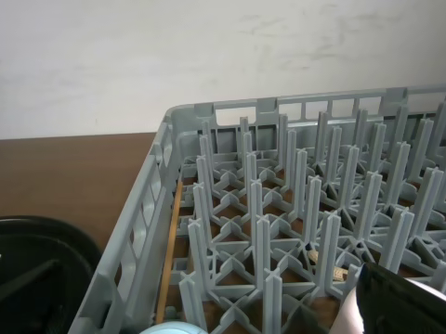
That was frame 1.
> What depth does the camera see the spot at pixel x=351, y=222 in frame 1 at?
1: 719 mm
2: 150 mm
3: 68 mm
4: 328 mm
4: 328 mm
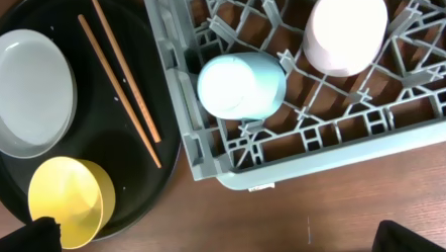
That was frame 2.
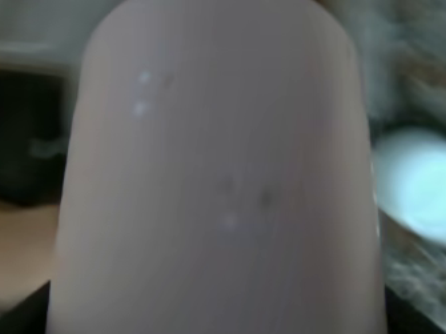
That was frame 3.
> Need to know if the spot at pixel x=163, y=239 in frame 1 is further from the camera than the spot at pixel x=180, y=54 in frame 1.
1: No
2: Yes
1: No
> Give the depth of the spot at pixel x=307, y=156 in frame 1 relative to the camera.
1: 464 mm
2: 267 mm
1: 464 mm
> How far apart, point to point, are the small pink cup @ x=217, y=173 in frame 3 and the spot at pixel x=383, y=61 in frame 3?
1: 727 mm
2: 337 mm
2: 337 mm
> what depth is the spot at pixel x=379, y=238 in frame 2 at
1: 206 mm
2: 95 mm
2: 95 mm
